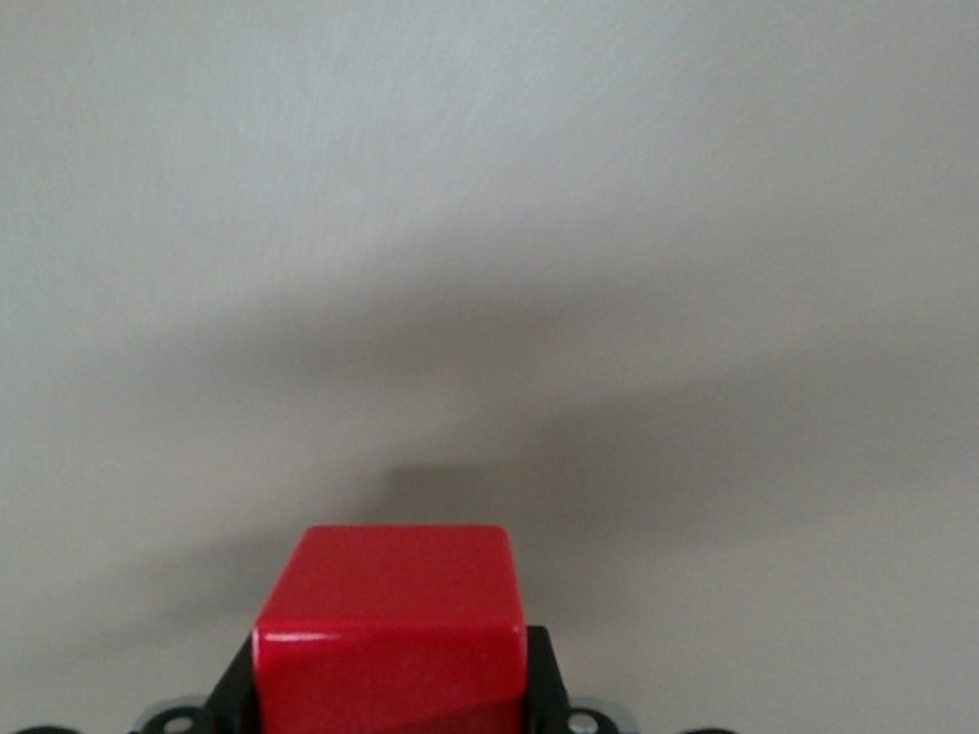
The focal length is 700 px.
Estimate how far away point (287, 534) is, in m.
0.227
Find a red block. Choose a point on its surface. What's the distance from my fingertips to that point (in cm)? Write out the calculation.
Where the fingertips would meet: pixel (398, 662), depth: about 16.4 cm
Red block: pixel (391, 652), depth: about 11.9 cm
Ahead = object depth - fingertip depth = 11.9 - 16.4 = -4.5 cm
Right of the fingertips: about 0.2 cm
Down from the fingertips: about -1.9 cm
Straight-line distance = sqrt(ahead^2 + right^2 + down^2) = sqrt((-4.5)^2 + 0.2^2 + (-1.9)^2) = 4.9 cm
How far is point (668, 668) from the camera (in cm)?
24.3
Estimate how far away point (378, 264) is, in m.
0.206
